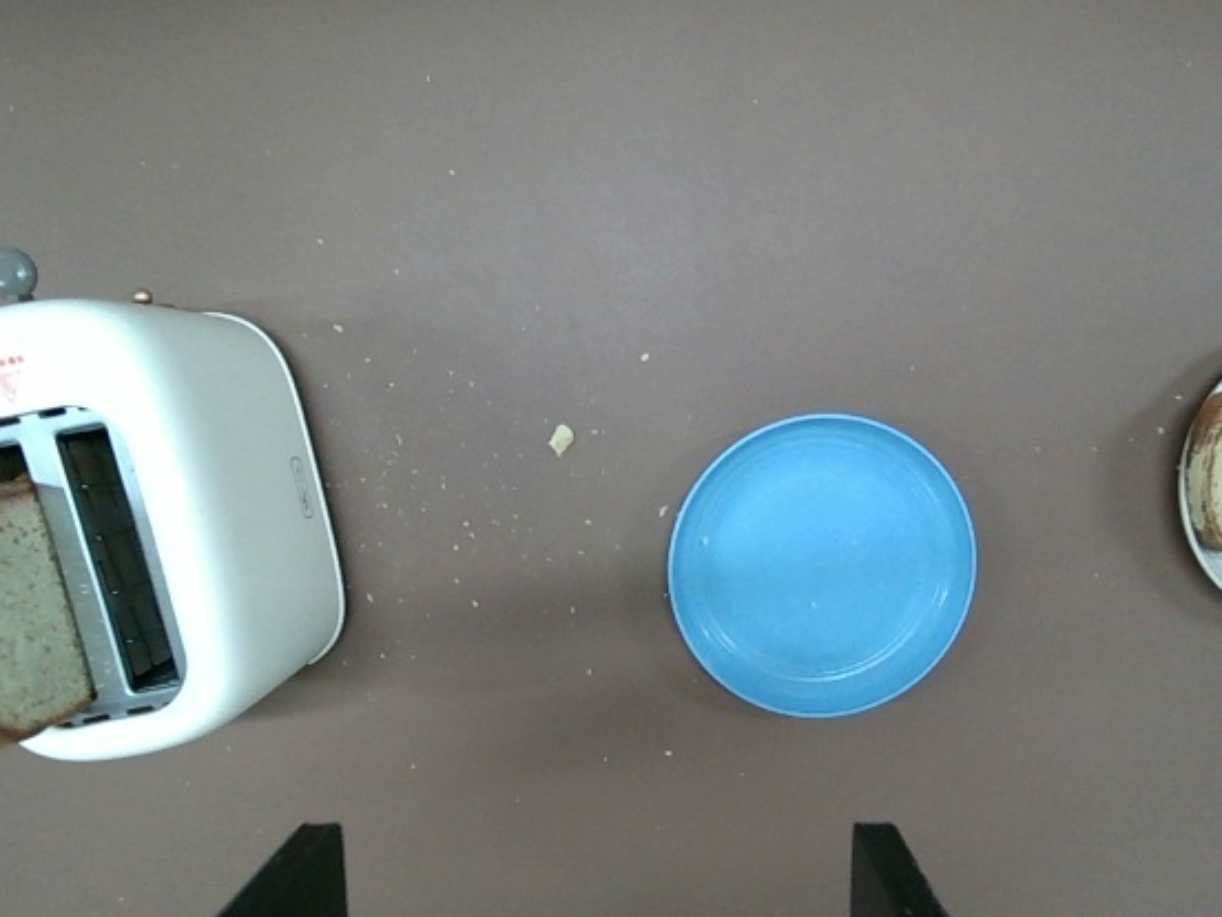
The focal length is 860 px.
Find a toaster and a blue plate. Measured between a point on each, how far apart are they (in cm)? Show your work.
Toaster: at (149, 417), depth ≈ 39.3 cm
Blue plate: at (822, 552), depth ≈ 56.5 cm
Offset in the image plane ≈ 35.0 cm
Depth offset = 56.5 − 39.3 = 17.2 cm
Straight-line distance = √(offset in the image plane² + depth offset²) = √(35.0² + 17.2²) = 39.0 cm
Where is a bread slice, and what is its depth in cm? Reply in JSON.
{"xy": [16, 678], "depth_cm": 36.8}
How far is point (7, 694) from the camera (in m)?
0.36
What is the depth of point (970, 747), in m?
0.59
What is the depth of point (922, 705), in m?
0.59
